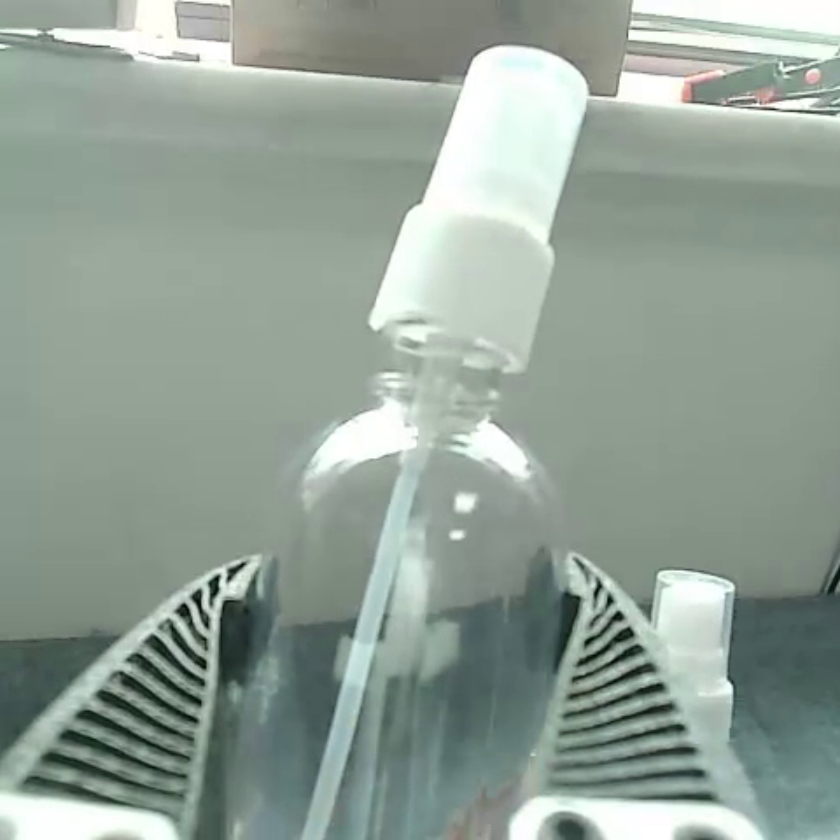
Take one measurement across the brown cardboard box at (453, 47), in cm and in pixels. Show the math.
Actual span: about 17.6 cm
Edge pixels: (233, 47), (623, 47)
Span in the image = 623 - 233 = 390 px
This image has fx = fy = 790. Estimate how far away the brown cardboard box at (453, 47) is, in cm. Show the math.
Distance from the camera = focal length * actual span / span in the image = 790 * 17.6 / 390 = 35.7 cm
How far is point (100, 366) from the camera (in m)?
0.368
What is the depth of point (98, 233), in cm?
35.1
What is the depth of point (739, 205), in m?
0.395
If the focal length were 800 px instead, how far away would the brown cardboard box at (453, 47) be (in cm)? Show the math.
Distance from the camera = focal length * actual span / span in the image = 800 * 17.6 / 390 = 36.1 cm
